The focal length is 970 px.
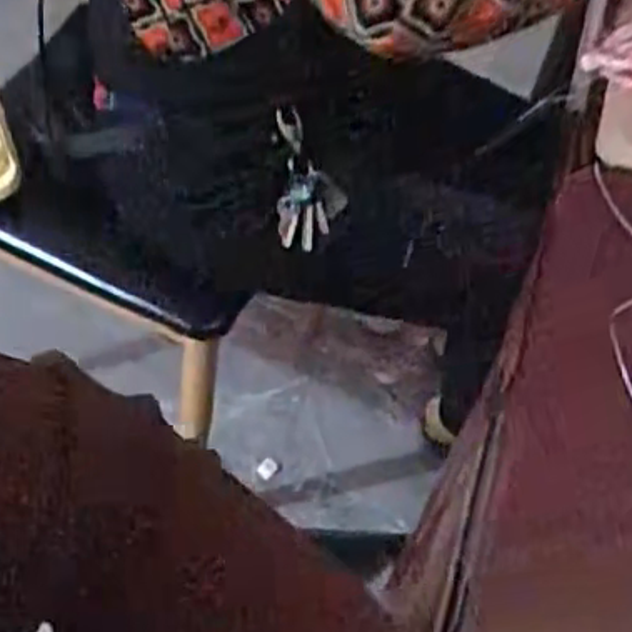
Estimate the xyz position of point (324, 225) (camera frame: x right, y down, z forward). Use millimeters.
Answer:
(7, -88, 977)

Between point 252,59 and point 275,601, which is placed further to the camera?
point 252,59

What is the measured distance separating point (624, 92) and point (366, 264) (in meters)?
0.359

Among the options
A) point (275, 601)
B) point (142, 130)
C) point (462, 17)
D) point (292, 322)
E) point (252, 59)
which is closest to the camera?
point (275, 601)

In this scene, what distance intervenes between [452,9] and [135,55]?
1.207ft

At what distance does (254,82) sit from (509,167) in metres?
0.252

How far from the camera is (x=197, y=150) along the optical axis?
38.94 inches

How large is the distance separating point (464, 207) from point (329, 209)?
0.438 ft

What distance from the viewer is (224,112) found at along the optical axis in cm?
95.3

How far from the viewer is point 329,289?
1.059 metres

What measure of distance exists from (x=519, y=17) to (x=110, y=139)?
458mm

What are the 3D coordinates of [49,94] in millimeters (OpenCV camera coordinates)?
(-278, -231, 1004)

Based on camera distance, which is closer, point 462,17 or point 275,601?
point 275,601

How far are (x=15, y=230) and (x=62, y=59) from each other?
0.191 m

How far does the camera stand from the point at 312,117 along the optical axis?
3.047 feet

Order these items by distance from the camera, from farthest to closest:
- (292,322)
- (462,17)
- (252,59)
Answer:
(292,322) → (252,59) → (462,17)

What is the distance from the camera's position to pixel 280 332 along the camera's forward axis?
151.5 centimetres

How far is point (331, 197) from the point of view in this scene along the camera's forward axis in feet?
3.156

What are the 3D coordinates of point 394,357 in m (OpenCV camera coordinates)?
(0.116, 0.064, 1.492)

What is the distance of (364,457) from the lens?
4.903 feet

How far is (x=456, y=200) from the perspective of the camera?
0.982m

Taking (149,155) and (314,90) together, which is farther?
(149,155)

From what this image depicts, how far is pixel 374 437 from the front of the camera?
1.496 meters
